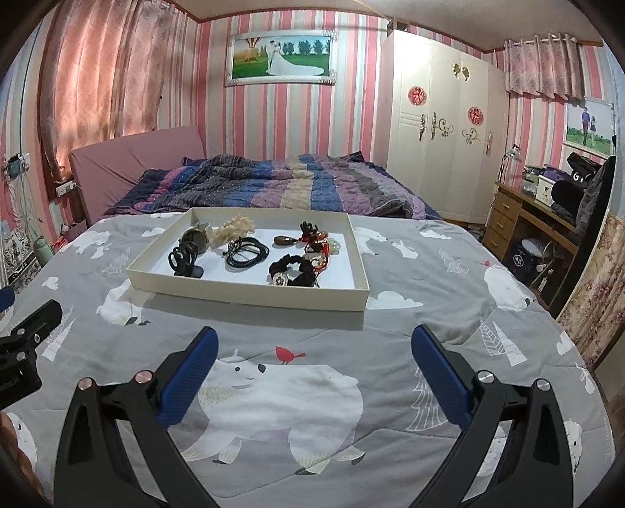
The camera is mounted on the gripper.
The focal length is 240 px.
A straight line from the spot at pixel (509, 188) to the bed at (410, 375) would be 2.4 meters long.
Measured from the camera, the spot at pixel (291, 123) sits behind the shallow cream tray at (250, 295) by 2.3 meters.
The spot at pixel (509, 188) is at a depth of 1.7 meters.
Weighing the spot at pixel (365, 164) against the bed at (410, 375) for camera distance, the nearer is the bed at (410, 375).
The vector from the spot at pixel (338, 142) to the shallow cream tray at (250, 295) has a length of 2.9 meters.
